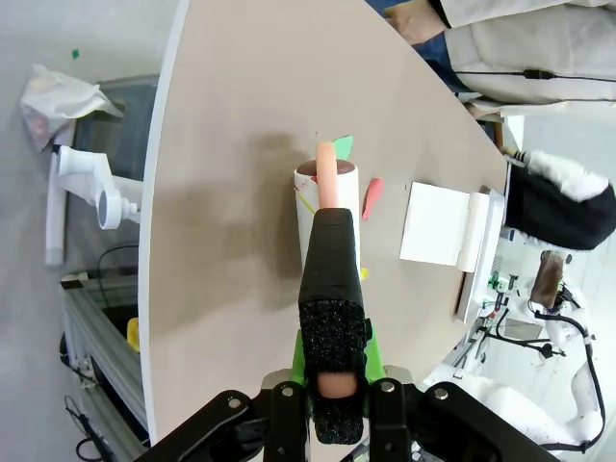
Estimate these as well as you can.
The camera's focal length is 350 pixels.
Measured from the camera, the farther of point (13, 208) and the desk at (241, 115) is point (13, 208).
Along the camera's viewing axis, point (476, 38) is 51.8 cm out.
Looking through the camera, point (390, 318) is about 47.7 cm away.
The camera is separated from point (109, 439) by 65.4 cm.
